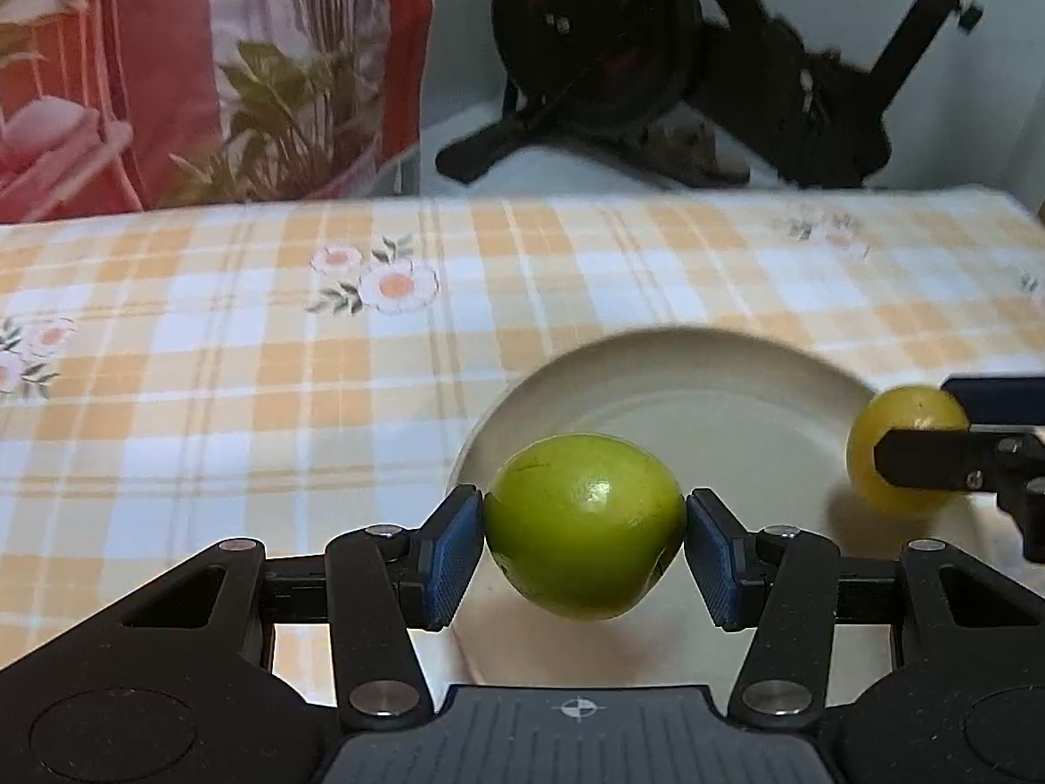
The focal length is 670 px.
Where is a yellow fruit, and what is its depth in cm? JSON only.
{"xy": [917, 406], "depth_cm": 19.8}
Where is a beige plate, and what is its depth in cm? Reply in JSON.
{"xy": [744, 417], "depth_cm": 26.6}
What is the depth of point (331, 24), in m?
0.68
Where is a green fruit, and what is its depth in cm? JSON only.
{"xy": [581, 514], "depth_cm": 12.9}
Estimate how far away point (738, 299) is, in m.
0.34
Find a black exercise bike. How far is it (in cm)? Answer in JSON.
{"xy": [605, 35], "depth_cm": 117.7}
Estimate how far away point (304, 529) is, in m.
0.21
